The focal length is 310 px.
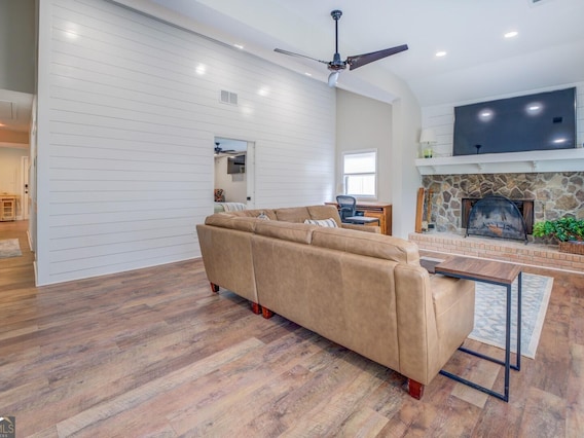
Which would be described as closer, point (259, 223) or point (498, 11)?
point (259, 223)

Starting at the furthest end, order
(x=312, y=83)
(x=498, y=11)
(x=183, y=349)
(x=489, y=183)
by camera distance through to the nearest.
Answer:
(x=312, y=83) → (x=489, y=183) → (x=498, y=11) → (x=183, y=349)

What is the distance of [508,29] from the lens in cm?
395

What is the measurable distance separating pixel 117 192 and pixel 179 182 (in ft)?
3.06

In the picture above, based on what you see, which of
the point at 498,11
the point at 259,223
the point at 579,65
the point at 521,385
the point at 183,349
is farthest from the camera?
the point at 579,65

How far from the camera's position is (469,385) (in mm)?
1901

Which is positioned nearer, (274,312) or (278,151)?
(274,312)

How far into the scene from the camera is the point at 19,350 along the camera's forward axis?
2180 millimetres

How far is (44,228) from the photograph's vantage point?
11.7ft

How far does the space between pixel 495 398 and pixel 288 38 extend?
3.78 m

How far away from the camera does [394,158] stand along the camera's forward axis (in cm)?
596

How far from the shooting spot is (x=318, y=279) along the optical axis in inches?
83.5

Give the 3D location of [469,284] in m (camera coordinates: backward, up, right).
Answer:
(-2.06, -0.43, 1.16)

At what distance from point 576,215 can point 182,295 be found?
6055 millimetres

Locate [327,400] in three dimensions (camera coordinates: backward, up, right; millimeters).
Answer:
(-1748, -1032, 198)

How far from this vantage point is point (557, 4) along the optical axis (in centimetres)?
341

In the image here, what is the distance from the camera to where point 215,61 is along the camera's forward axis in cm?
513

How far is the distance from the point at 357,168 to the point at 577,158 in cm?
379

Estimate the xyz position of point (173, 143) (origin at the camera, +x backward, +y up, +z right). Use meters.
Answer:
(-4.70, 1.18, -1.86)

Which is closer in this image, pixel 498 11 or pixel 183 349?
pixel 183 349

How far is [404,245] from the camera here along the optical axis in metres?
1.72

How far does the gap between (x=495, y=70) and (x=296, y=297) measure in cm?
516

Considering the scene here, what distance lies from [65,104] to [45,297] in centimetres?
231
